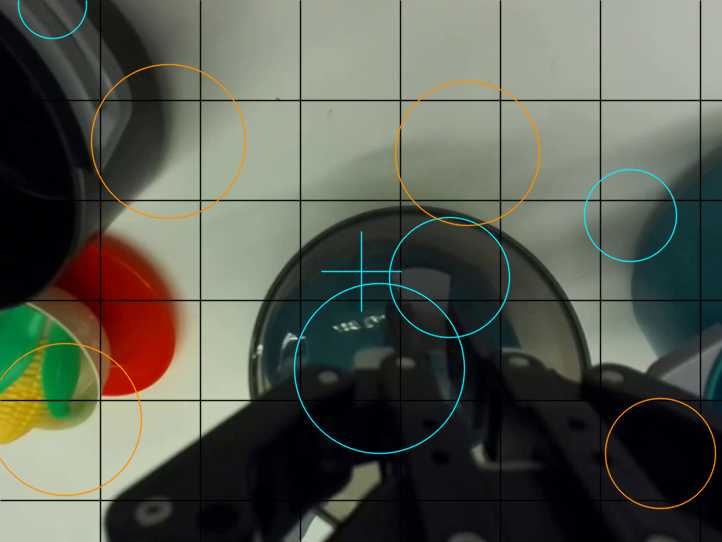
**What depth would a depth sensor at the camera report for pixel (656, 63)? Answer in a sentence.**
The z-distance from the camera to pixel (656, 63) is 20 cm.

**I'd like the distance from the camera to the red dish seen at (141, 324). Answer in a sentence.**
By my estimate, the red dish seen at (141, 324) is 27 cm from the camera.

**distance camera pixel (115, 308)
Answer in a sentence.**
By my estimate, pixel (115, 308) is 27 cm from the camera.

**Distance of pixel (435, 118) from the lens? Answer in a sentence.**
Along the camera's viewing axis, pixel (435, 118) is 22 cm out.

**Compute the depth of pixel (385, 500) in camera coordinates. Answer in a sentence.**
Pixel (385, 500) lies at roughly 9 cm from the camera.

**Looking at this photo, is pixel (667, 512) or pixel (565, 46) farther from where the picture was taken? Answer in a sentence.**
Looking at pixel (667, 512) and pixel (565, 46), the one further back is pixel (565, 46).

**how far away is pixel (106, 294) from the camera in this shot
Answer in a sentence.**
The estimated depth of pixel (106, 294) from the camera is 26 cm.

